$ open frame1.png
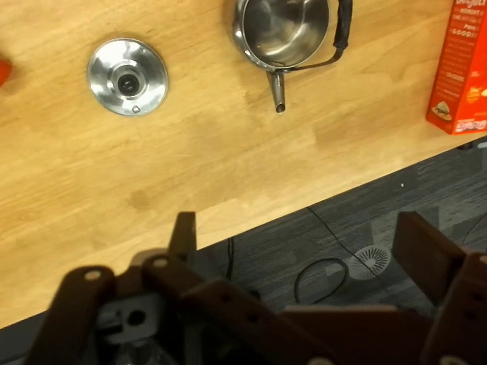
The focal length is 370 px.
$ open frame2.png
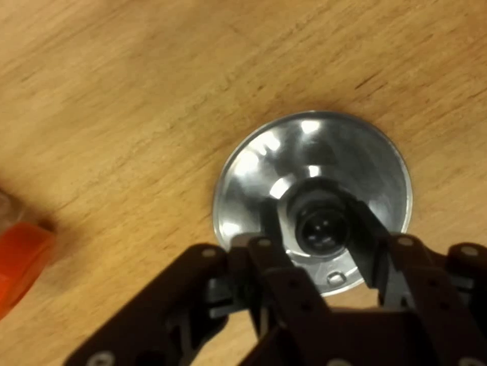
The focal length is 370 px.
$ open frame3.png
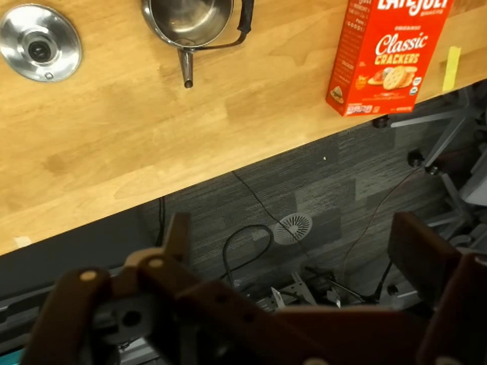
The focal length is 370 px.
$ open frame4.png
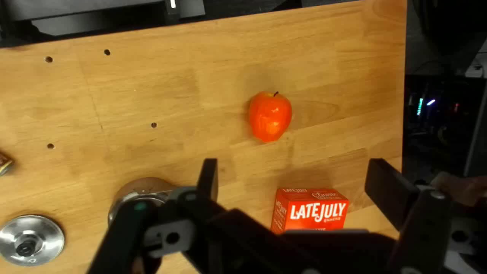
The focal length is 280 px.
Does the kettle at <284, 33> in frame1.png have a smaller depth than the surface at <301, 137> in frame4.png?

yes

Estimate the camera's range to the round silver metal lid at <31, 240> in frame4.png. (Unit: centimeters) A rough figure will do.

45 centimetres

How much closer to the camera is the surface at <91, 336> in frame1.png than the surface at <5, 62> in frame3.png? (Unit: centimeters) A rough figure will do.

38 centimetres

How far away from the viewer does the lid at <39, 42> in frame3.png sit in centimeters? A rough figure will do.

44 centimetres

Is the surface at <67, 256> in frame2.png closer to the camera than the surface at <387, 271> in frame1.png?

yes

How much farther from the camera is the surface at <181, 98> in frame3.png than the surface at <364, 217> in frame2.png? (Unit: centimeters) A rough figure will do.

41 centimetres

